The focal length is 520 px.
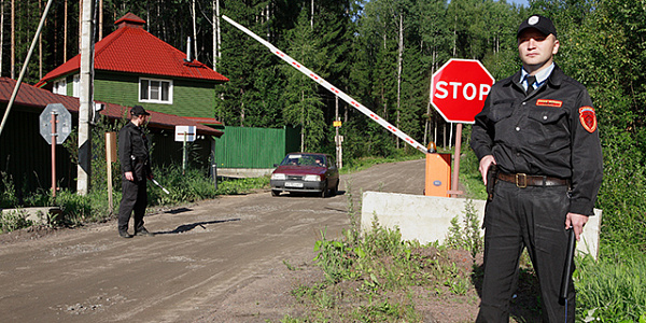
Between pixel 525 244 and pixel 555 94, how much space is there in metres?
0.96

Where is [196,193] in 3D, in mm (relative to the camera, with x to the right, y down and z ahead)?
(-3593, 902, 14906)

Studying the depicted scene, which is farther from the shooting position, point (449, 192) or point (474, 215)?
point (449, 192)

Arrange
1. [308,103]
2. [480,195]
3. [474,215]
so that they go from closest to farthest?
1. [474,215]
2. [480,195]
3. [308,103]

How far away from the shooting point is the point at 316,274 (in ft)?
19.4

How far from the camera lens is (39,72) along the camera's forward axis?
46.6 m

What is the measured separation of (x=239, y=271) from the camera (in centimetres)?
617

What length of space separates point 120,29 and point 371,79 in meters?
35.0

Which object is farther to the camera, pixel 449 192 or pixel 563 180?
pixel 449 192

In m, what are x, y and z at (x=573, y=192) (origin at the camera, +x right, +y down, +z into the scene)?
(1.48, 0.18, 3.10)

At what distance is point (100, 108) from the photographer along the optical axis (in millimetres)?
12312

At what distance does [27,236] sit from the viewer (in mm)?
8133

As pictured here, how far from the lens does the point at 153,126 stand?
19.9 meters

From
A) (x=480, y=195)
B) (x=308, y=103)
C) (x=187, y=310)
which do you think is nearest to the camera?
(x=187, y=310)

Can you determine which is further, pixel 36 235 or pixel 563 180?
pixel 36 235

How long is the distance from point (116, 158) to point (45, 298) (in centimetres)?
779

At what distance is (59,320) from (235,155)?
29.4 m

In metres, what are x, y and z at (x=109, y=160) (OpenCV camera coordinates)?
(-4.16, -0.01, 10.22)

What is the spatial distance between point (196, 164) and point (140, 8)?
98.0 feet

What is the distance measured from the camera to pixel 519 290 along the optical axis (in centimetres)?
476

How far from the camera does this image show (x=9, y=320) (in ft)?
14.1

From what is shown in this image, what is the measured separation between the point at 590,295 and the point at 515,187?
1.42m

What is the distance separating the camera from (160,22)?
51.8 meters
